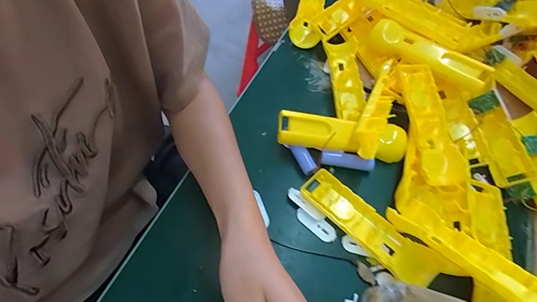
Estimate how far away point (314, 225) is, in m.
0.347
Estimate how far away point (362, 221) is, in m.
0.333
